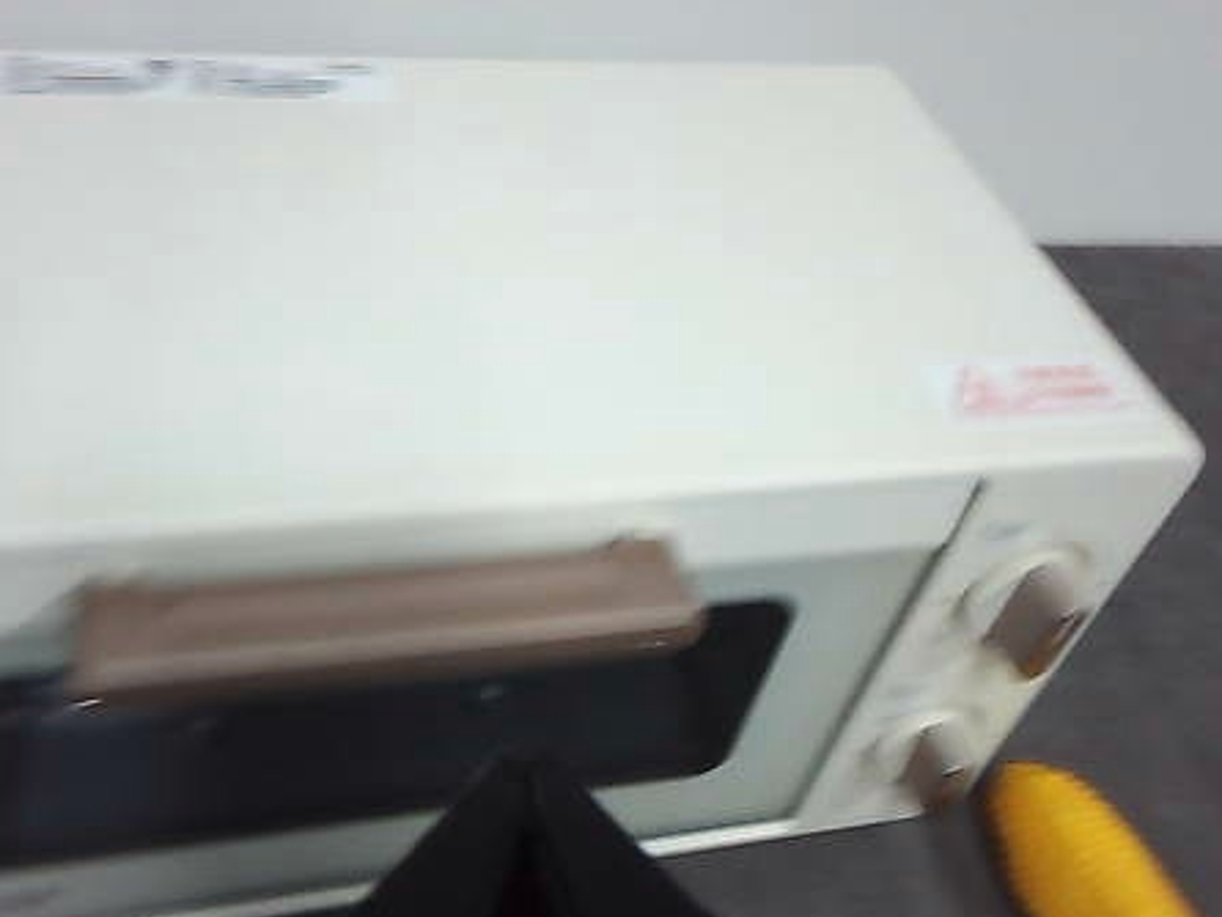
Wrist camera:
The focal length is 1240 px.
Suppose a gust pushed the small bumpy yellow fruit at (1121, 904) leftward in the camera's view. Would that bring it nearer to the bar handle side to side? -> Yes.
If this photo were flipped upside down, would the bar handle appear above the small bumpy yellow fruit at (1121, 904)? -> No.
To slide the small bumpy yellow fruit at (1121, 904) away from the centre of the photo, which side of it should I push, right or left? -> Left.
If this photo were rotated 180 degrees, which would then sit nearer the bottom edge, the small bumpy yellow fruit at (1121, 904) or the bar handle? -> The bar handle.
If a radar at the camera scanned the scene, which of the small bumpy yellow fruit at (1121, 904) or the bar handle would give the shorter echo delay? -> The bar handle.
If the camera pans left, does the bar handle leave the frame earlier or later than whatever is at the centre right now? -> Later.
